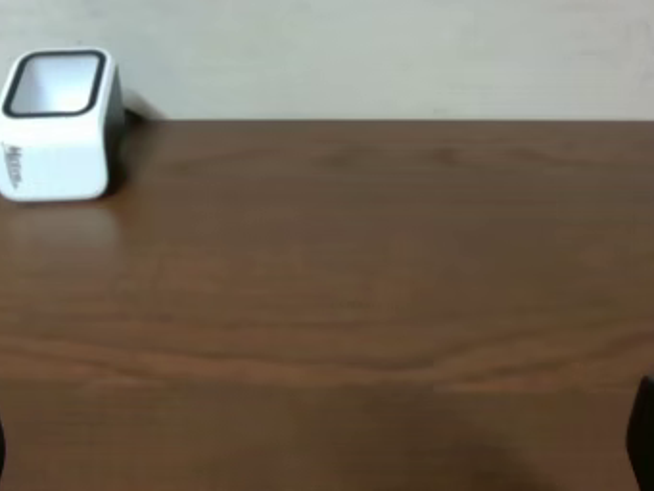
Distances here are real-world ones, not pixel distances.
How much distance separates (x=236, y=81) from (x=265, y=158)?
0.333ft

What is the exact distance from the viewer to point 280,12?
550 mm

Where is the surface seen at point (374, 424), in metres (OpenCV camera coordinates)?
(0.022, 0.085, 0.300)

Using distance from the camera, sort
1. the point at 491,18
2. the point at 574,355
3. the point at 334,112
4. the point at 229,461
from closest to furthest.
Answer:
the point at 229,461
the point at 574,355
the point at 491,18
the point at 334,112

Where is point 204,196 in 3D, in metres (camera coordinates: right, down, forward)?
(-0.095, -0.038, 0.478)

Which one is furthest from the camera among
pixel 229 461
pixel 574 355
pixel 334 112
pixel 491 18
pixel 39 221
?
pixel 334 112

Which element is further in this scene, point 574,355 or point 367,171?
point 367,171

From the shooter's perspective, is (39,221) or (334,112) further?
(334,112)

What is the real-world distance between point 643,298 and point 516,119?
10.72 inches

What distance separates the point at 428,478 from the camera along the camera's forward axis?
27.6cm

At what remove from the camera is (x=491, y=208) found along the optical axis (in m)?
0.462

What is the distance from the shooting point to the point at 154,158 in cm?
53.6

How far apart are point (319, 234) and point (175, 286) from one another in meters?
0.106

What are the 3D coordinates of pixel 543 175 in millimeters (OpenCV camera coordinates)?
(174, -57, 505)

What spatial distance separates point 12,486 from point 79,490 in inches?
1.19

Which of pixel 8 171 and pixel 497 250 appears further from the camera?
pixel 8 171

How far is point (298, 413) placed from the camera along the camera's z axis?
0.305 m

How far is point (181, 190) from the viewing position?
48.7cm

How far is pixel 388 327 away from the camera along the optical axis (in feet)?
1.169

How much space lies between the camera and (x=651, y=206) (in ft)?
1.524

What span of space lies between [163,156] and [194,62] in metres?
0.104

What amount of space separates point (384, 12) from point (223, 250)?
0.277 meters

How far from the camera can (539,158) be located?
53.1 centimetres
